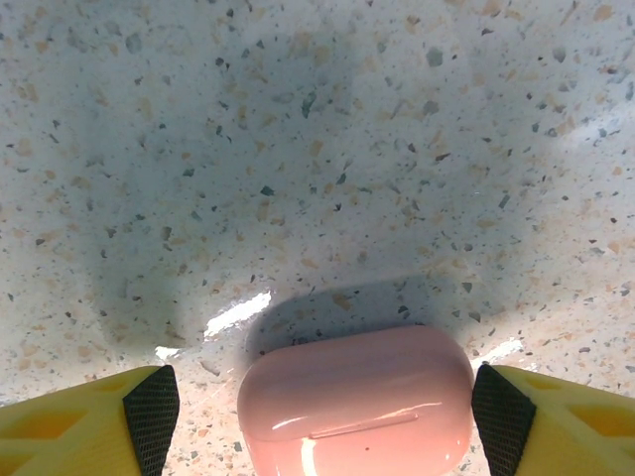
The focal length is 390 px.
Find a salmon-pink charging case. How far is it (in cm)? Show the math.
Position in the image: (373, 404)
Edges: (238, 400), (469, 400)
Apparent size = 469 − 238 = 231 px
Real size ≈ 5.8 cm
Distance from the camera = focal length × real size / apparent size = 390 × 5.8 / 231 = 9.8 cm
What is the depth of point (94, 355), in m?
0.102
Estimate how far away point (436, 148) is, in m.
0.089
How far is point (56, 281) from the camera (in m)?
0.093
